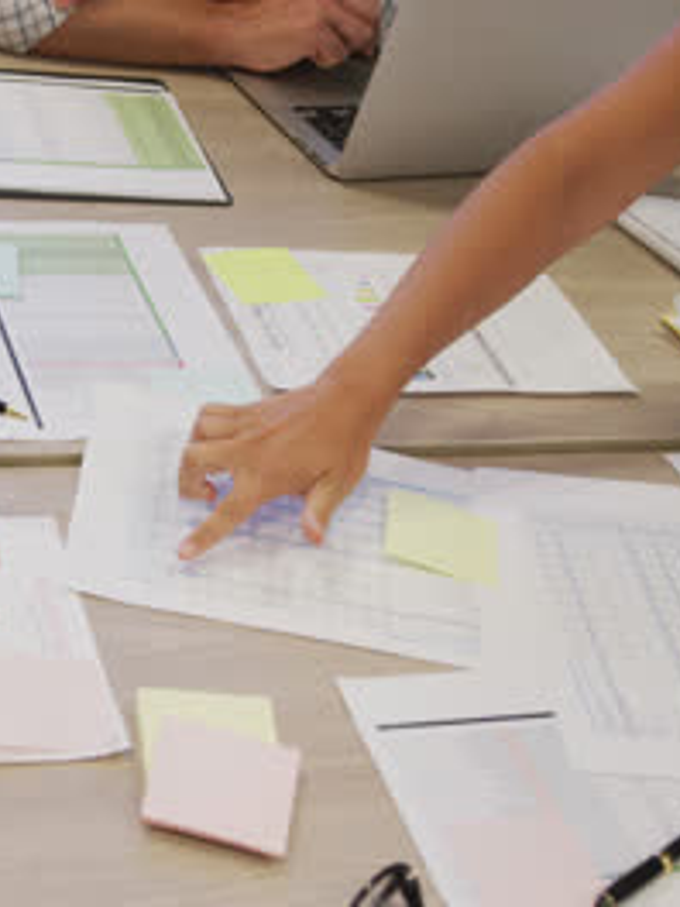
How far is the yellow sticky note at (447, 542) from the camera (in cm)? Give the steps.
Edge pixels: (384, 522), (496, 554)
Actual size: about 9.4 cm
Size in pixels = sqrt((496 - 384)^2 + (554 - 522)^2) = 116 px
Focal length: about 1390 px
Depth = focal length * actual size / size in pixels = 1390 * 9.4 / 116 = 112.6 cm
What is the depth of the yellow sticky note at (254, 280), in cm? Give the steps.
Edge pixels: (201, 252), (323, 295)
Actual size: about 13.3 cm
Size in pixels = sqrt((323 - 201)^2 + (295 - 252)^2) = 129 px
Depth = focal length * actual size / size in pixels = 1390 * 13.3 / 129 = 143.3 cm
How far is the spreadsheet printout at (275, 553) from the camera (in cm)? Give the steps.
Edge pixels: (68, 524), (482, 601)
Actual size: about 32.1 cm
Size in pixels = sqrt((482 - 68)^2 + (601 - 524)^2) = 421 px
Depth = focal length * actual size / size in pixels = 1390 * 32.1 / 421 = 106.0 cm
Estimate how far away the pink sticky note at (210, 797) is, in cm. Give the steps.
Edge pixels: (144, 766), (296, 806)
Actual size: about 9.7 cm
Size in pixels = sqrt((296 - 144)^2 + (806 - 766)^2) = 157 px
Depth = focal length * actual size / size in pixels = 1390 * 9.7 / 157 = 85.9 cm
